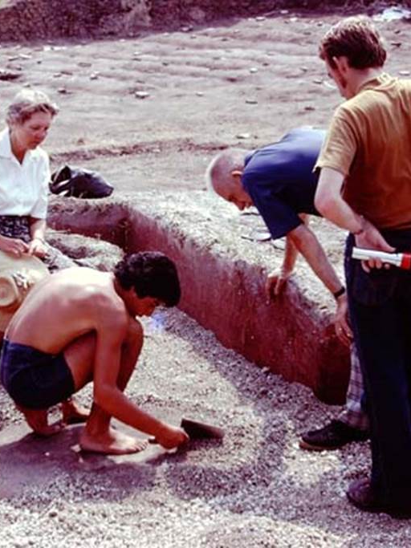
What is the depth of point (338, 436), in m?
4.08
